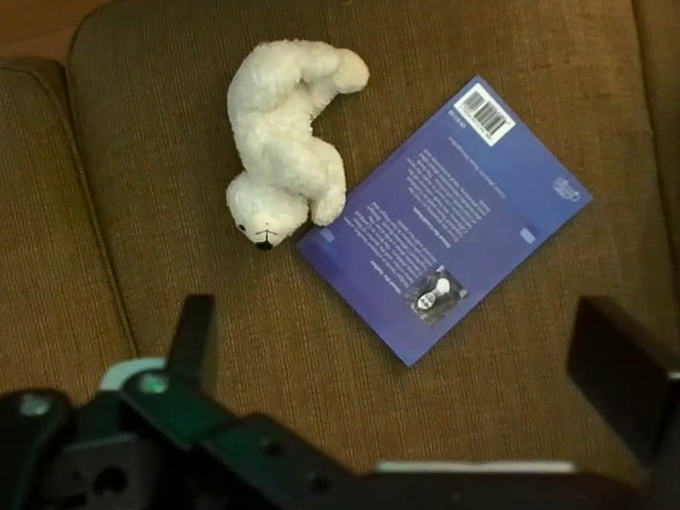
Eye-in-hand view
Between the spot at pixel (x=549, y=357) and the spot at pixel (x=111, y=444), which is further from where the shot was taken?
The spot at pixel (x=549, y=357) is the farther one.
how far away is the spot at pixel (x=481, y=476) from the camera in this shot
Approximately 3.9 inches.
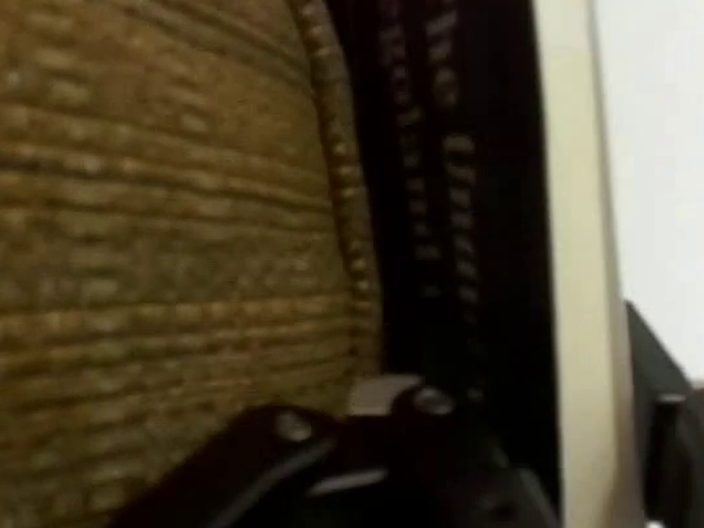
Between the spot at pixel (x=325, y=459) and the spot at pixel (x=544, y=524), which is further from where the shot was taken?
The spot at pixel (x=325, y=459) is the farther one.
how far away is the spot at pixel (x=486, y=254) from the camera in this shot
Approximately 5.6 inches.
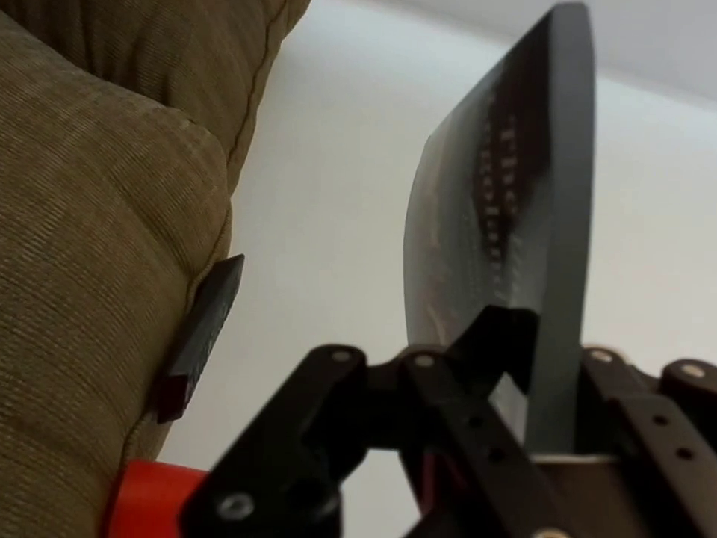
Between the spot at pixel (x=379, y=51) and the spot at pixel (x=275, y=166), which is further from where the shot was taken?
The spot at pixel (x=379, y=51) is the farther one.
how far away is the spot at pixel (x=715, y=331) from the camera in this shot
Approximately 28.0 inches.
